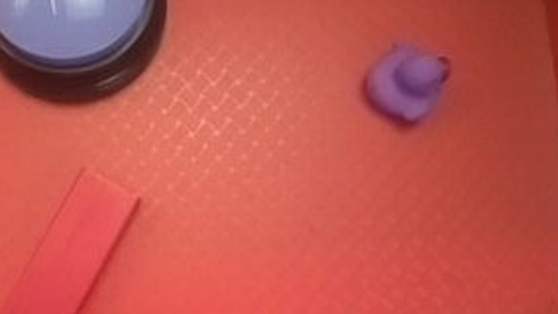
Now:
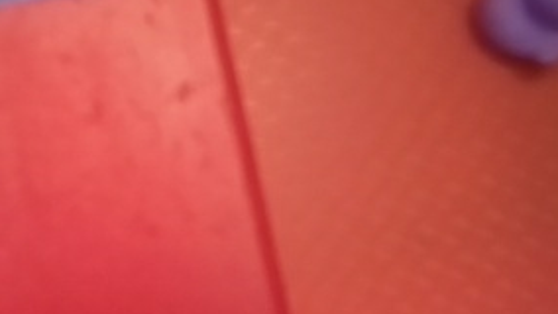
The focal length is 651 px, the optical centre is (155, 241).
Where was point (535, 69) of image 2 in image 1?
[404, 124]
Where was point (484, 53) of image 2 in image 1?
[372, 108]
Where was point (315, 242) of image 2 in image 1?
[236, 221]
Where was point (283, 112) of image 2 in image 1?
[226, 131]
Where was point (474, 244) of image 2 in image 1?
[349, 237]
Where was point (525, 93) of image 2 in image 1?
[399, 138]
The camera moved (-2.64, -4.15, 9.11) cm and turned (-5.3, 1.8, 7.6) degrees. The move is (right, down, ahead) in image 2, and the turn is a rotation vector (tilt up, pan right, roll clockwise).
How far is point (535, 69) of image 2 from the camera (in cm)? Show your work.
In image 1: (404, 124)
Lens distortion: too large to triangulate
Estimated depth ≈ 21.1 cm
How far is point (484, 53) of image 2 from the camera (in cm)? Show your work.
In image 1: (372, 108)
Lens distortion: too large to triangulate
Estimated depth ≈ 21.0 cm
